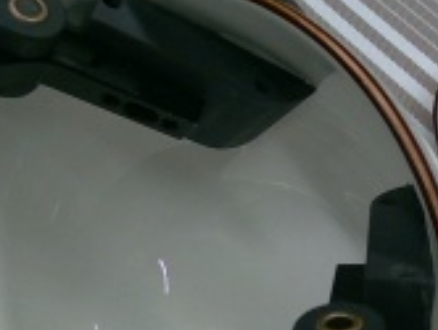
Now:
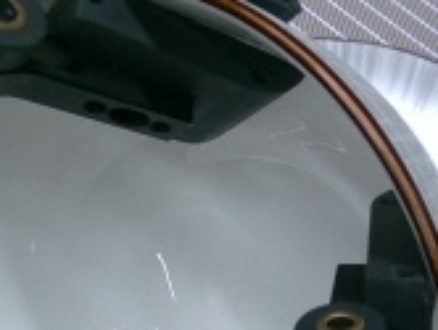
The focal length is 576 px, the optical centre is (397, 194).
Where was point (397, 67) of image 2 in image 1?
out of view
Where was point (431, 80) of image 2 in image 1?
out of view
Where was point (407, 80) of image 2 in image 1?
out of view
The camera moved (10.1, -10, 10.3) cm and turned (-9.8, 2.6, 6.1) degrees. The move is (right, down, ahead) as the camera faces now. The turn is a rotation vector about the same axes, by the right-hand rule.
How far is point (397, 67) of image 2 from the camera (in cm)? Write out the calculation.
In image 1: out of view, so can't triangulate
Estimated depth: about 23.3 cm
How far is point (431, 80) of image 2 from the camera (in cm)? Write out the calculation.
In image 1: out of view, so can't triangulate
Estimated depth: about 23.4 cm
